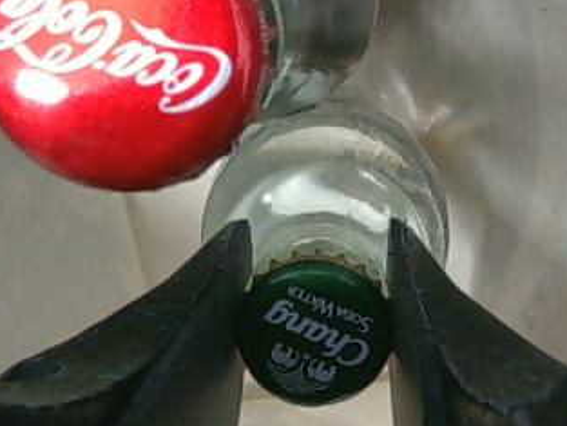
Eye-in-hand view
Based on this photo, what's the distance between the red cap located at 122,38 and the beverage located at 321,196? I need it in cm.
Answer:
9.5cm
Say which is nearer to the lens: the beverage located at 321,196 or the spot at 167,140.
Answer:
The spot at 167,140
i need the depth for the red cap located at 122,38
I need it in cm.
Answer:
6.1cm
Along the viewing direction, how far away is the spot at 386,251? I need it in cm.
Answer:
13.5cm
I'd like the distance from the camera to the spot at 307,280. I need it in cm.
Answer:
10.5cm
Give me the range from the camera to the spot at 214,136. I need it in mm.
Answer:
66mm
